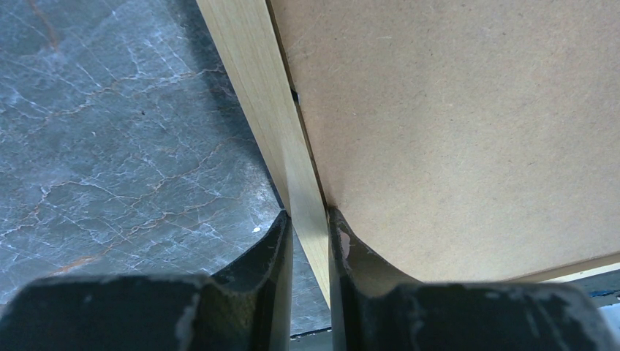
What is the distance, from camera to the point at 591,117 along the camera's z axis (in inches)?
5.23

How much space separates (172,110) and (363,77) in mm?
64

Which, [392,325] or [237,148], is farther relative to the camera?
[237,148]

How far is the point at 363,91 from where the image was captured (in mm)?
106

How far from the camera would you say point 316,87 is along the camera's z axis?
103mm

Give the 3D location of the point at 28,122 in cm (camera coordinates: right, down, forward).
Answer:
(-9.2, -1.7, 10.0)

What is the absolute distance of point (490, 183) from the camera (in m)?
0.153

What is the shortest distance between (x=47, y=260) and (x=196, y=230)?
0.236 feet

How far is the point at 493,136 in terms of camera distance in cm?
13.1

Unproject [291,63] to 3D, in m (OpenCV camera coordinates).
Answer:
(-0.007, -0.034, 0.096)

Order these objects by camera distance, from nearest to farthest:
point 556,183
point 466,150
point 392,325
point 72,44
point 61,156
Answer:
1. point 392,325
2. point 72,44
3. point 61,156
4. point 466,150
5. point 556,183

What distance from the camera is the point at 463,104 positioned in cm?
11.7

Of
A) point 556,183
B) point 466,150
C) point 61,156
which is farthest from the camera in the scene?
point 556,183

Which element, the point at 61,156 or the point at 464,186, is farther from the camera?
the point at 464,186

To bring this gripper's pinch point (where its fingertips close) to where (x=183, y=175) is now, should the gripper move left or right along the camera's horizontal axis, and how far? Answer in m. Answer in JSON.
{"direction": "left", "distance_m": 0.051}

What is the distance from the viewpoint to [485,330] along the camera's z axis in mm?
30

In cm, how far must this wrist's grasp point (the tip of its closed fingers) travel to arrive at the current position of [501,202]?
10.3

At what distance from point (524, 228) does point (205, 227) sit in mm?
185

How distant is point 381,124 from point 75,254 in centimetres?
15.4

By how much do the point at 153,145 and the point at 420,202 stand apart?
120mm

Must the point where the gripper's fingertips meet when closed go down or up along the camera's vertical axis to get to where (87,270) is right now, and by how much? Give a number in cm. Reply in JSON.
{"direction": "down", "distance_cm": 3.0}

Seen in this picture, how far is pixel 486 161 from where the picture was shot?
141mm

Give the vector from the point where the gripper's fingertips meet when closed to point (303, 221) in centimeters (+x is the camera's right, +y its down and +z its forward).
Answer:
(-0.2, -0.1, -2.6)

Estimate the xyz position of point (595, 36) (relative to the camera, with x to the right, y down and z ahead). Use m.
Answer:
(0.095, -0.048, 0.107)

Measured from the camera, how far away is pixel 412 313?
31 mm

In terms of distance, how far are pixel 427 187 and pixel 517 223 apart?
79 mm
